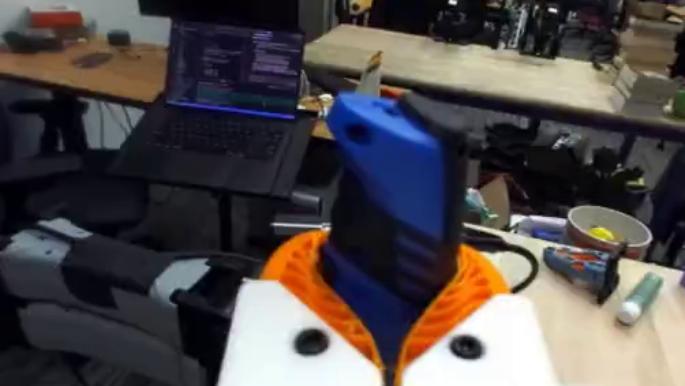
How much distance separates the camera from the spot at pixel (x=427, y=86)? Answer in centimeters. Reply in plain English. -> The depth is 212.3 cm.
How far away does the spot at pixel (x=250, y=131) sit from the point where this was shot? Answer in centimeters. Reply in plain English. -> I'd estimate 110.3 cm.
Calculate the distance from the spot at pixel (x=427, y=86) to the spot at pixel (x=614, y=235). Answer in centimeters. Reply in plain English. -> 130.7 cm or so.
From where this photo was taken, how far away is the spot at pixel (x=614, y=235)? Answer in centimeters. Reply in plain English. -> That's 94.4 cm.
